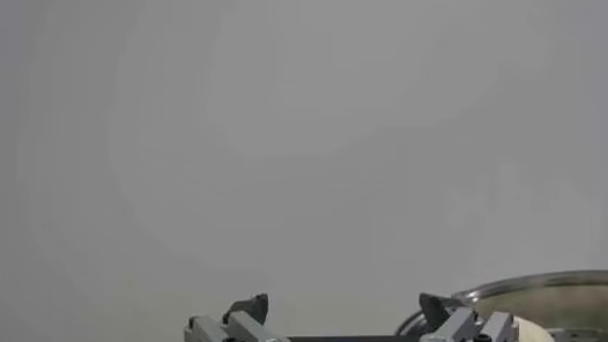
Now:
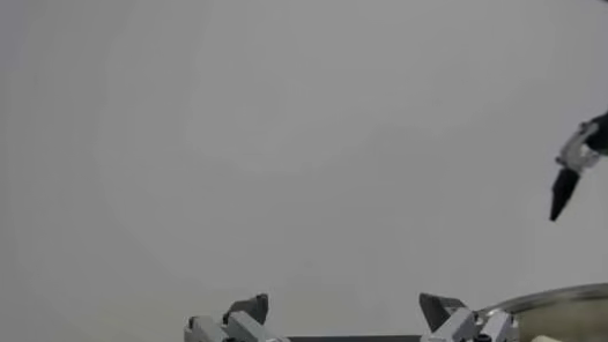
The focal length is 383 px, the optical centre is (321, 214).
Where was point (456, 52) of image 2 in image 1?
[451, 44]
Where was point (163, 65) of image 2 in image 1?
[163, 42]
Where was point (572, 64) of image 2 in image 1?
[561, 62]
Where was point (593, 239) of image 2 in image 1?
[569, 231]
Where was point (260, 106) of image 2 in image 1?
[258, 88]
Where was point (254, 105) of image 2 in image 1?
[253, 87]
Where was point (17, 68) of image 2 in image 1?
[15, 37]
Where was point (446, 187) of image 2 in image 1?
[435, 176]
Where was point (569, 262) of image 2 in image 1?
[545, 252]
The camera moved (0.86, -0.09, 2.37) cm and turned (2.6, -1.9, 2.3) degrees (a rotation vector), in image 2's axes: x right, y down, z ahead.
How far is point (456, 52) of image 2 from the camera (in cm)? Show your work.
Same point in image 1: (451, 44)
Lens distortion: small
Corrected for the turn = (451, 44) rotated by (-2.6, 1.9, -2.3) degrees = (456, 57)
Disparity in y = 57 - 52 = 5 px, too small to triangulate
Depth by eye: about 65.4 cm
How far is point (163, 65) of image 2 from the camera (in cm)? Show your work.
Same point in image 1: (163, 42)
Lens distortion: small
Corrected for the turn = (163, 42) rotated by (-2.6, 1.9, -2.3) degrees = (174, 71)
Disparity in x = 174 - 163 = 11 px
Pixels from centre = 174 - 321 = -147 px
Depth = (focal length * move right - pixels from centre * move ahead) / disparity = (383 * 0.86 - (-147) * 2.37) / 11 = (329.38 - (-348.39)) / 11 = 677.77 / 11 = 61.6 cm
